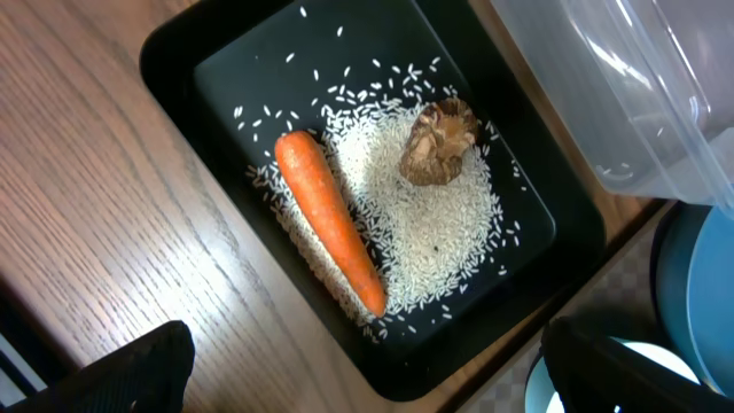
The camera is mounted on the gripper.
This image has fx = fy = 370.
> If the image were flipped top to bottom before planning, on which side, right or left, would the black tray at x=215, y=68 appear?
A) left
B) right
A
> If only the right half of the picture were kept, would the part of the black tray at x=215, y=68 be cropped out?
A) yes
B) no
A
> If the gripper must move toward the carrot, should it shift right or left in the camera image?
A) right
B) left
B
